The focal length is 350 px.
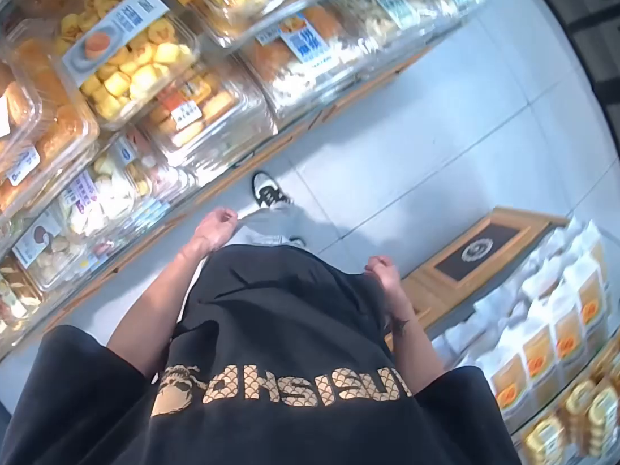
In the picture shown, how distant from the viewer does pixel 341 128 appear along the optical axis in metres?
1.283

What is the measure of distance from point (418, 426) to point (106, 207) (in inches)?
20.82

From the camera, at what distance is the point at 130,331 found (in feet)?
1.135

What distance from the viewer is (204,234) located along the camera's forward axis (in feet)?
1.747

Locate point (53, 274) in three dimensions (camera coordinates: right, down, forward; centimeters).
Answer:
(-51.5, 7.6, 56.7)

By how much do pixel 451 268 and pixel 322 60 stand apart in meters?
0.928

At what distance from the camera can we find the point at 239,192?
127.3 cm

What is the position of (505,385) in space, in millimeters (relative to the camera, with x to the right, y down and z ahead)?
(491, 345, 690)

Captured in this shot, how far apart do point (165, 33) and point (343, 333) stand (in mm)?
411

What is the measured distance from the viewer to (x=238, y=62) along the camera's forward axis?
0.551m

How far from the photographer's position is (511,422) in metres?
0.719

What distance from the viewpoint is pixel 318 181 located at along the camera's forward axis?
1330 mm

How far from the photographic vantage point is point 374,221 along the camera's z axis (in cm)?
139.1

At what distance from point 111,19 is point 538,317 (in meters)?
1.013

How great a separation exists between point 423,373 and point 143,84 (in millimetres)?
533

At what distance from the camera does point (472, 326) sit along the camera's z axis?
2.728ft

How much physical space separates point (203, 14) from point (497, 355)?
2.810ft

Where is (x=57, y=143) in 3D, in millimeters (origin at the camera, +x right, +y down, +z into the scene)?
(-274, -108, 305)
